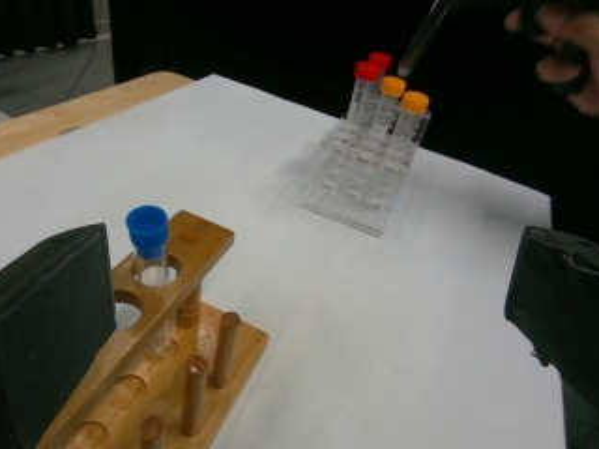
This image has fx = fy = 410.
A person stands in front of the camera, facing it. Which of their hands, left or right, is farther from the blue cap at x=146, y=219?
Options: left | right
left

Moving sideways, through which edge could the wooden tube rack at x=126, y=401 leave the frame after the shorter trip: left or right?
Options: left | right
left

